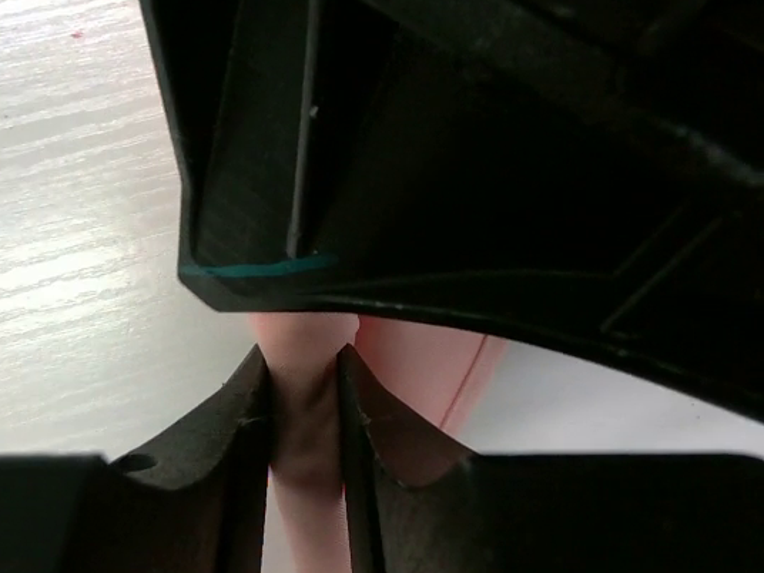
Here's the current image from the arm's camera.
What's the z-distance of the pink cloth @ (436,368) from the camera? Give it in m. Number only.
0.165
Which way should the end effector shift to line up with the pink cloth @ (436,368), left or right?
right
